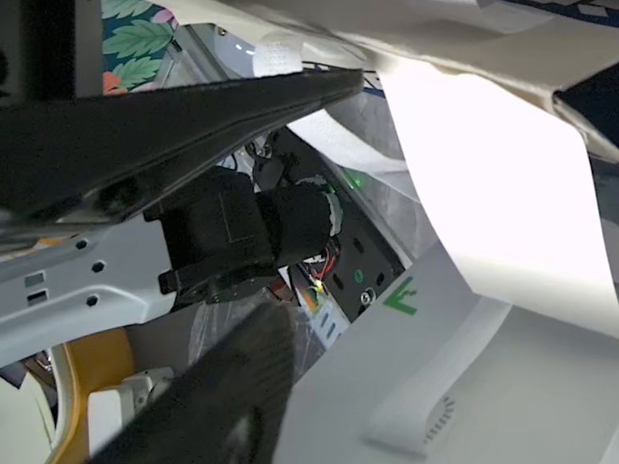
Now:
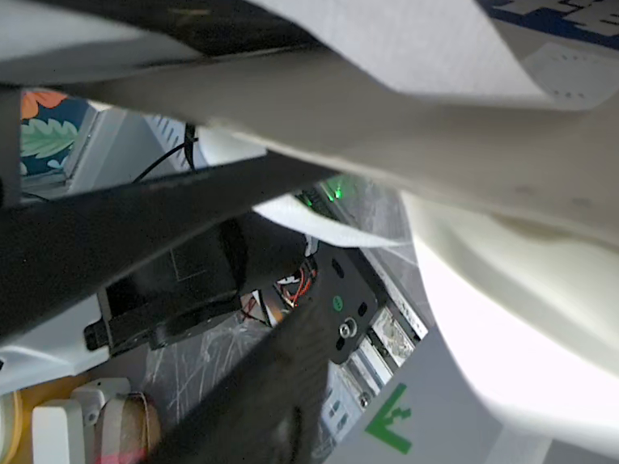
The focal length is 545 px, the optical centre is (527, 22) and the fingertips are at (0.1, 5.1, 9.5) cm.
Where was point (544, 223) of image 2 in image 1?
[458, 68]
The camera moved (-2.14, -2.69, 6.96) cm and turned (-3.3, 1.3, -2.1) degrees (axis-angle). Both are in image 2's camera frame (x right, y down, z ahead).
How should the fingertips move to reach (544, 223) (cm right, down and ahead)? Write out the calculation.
Same point in image 1: (458, 68)
Lens distortion: small
Corrected for the turn = (458, 68) rotated by (3.3, -1.3, 2.1) degrees = (445, 34)
Shift in y = 34 - 223 = -189 px
Pixels from centre = 34 - 22 = 12 px
Depth = (focal length * move down - pixels from centre * move ahead) / shift = (545 * (-2.69) - 12 * 6.96) / (-189) = (-1466.05 - 83.52) / (-189) = -1549.57 / (-189) = 8.2 cm
Right of the camera: about 0.3 cm
Down from the camera: about 2.8 cm
Offset = (right, down, depth) - fingertips = (0.3, 2.8, 8.2) - (0.1, 5.1, 9.5) = (0.2, -2.3, -1.3) cm
Between the fingers? no
